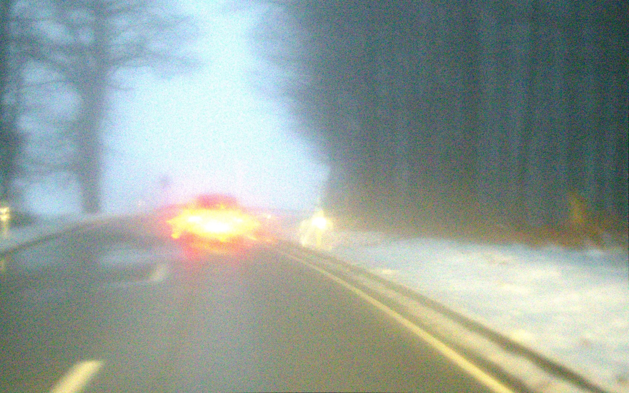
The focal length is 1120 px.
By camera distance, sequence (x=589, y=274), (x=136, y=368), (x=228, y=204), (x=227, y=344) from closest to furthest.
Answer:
(x=136, y=368) → (x=227, y=344) → (x=589, y=274) → (x=228, y=204)

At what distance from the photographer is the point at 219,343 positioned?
10840 mm

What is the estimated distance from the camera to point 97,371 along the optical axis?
30.2 ft

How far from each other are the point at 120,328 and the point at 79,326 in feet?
1.51

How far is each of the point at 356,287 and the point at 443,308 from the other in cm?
347

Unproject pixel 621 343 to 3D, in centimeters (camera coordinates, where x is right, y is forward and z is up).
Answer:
(291, 1059, -141)

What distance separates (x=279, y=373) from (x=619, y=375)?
2.76m

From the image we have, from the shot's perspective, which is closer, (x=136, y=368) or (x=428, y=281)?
(x=136, y=368)

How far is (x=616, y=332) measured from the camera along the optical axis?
1130 cm

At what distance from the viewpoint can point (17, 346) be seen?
10523mm

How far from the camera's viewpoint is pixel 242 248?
29.8 meters

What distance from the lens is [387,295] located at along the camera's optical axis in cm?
1749

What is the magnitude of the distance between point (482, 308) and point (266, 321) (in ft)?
10.4

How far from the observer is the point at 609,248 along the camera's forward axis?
21109 mm

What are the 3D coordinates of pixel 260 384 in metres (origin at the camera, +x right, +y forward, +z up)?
(-0.40, 8.77, -1.49)

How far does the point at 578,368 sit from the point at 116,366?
3.89 m

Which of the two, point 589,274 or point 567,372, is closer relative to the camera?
point 567,372

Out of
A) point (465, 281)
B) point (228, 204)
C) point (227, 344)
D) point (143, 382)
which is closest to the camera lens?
point (143, 382)

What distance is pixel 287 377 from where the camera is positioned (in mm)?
9058

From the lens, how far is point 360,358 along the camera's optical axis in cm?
1011

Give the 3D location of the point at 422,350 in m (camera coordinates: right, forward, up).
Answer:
(1.06, 10.85, -1.52)

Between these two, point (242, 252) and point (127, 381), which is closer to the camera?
point (127, 381)

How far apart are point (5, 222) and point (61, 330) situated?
1633 cm
